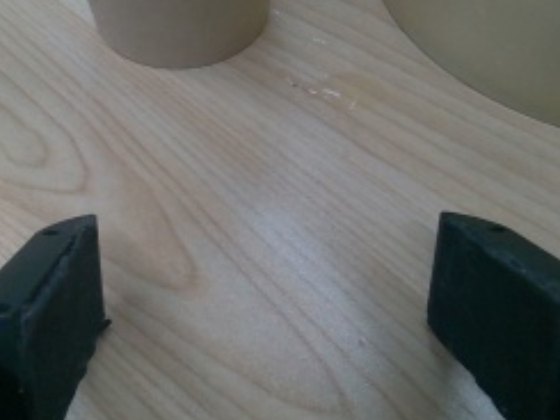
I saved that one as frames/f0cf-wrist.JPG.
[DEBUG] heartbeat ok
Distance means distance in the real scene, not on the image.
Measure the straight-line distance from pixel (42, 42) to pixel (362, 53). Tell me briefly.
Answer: They're about 0.094 m apart.
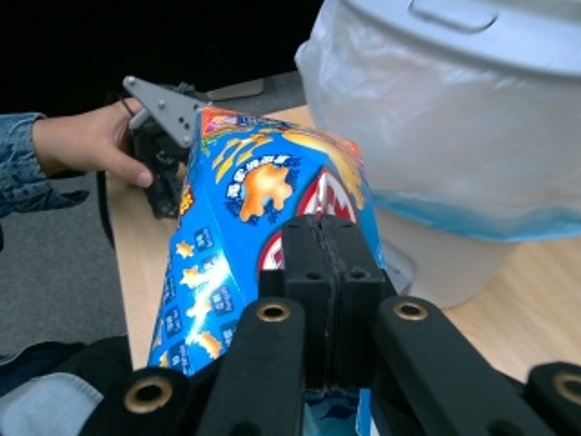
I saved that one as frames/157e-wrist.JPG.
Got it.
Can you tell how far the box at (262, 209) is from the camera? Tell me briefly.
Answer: Roughly 0.137 m.
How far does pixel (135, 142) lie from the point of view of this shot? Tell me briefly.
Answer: I'd say 0.364 m.
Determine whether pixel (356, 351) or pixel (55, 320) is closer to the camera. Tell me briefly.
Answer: It looks like pixel (356, 351) is nearer.
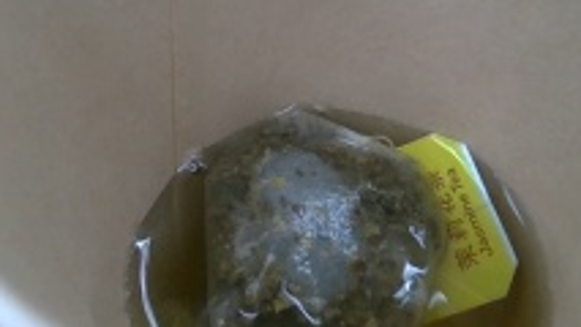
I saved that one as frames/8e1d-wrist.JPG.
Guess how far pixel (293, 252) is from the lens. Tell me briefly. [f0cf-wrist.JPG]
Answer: Roughly 0.113 m from the viewpoint.
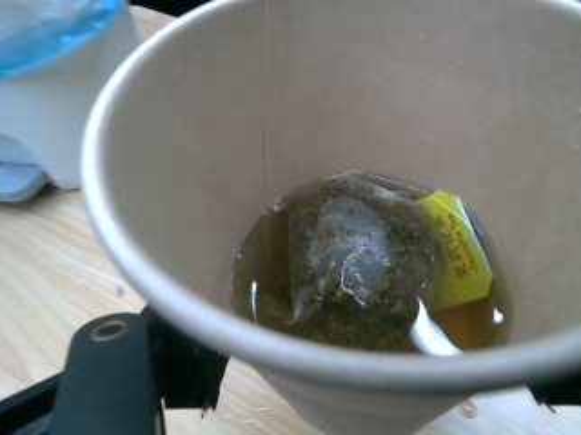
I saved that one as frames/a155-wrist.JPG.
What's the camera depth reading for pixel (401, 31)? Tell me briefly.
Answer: Pixel (401, 31) sits about 0.094 m away.
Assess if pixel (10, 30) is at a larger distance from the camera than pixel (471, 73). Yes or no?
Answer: Yes
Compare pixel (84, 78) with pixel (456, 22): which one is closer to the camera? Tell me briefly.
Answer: pixel (456, 22)
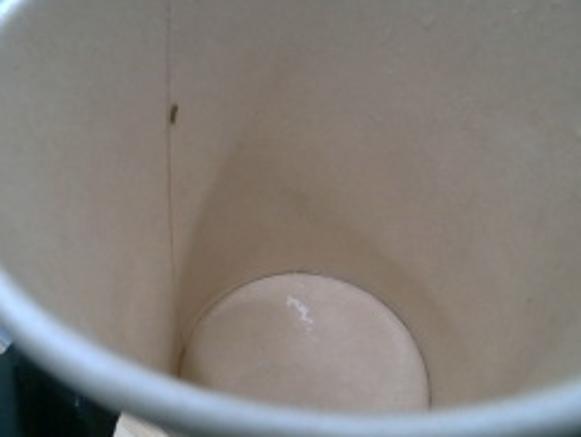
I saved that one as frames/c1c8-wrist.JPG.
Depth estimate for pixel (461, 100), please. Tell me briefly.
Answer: It's 0.107 m away.
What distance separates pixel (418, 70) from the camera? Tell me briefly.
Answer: About 0.109 m from the camera.
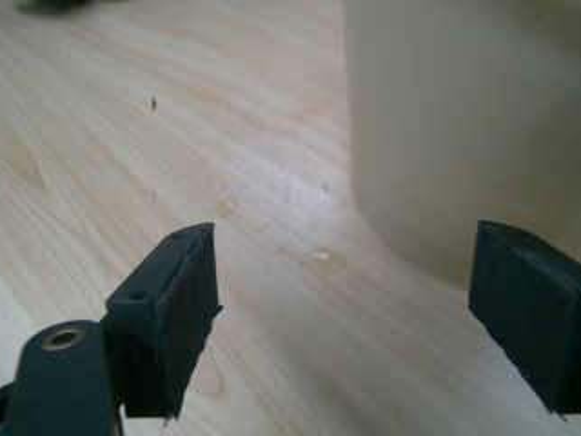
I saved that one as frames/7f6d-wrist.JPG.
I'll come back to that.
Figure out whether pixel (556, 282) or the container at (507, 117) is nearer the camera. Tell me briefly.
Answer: It looks like pixel (556, 282) is nearer.
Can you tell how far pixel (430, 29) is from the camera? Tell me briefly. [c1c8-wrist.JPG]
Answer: Looks like 0.100 m.
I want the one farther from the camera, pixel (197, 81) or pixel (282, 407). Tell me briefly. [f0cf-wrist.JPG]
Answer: Probably pixel (197, 81).
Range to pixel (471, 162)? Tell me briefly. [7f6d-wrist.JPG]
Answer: About 0.108 m from the camera.
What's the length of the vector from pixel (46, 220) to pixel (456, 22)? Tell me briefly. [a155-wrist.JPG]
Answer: Around 0.394 m.
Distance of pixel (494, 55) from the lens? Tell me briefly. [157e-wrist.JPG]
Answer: Estimated at 0.174 m.
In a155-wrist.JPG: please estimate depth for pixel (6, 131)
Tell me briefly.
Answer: Estimated at 0.343 m.
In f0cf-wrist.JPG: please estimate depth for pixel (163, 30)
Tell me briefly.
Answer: Pixel (163, 30) sits about 0.126 m away.
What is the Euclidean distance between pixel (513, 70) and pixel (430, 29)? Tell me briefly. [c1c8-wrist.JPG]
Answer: Looks like 0.017 m.
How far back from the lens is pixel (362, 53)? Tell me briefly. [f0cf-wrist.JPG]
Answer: It's roughly 0.148 m from the lens.
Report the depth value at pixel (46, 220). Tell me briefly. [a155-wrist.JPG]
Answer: 0.379 m or so.
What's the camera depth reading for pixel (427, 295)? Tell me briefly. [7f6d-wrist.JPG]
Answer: 0.169 m or so.
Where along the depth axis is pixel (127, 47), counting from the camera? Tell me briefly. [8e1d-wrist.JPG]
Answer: Somewhere near 0.061 m.
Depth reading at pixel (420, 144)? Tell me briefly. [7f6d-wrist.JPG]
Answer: I'd say 0.128 m.
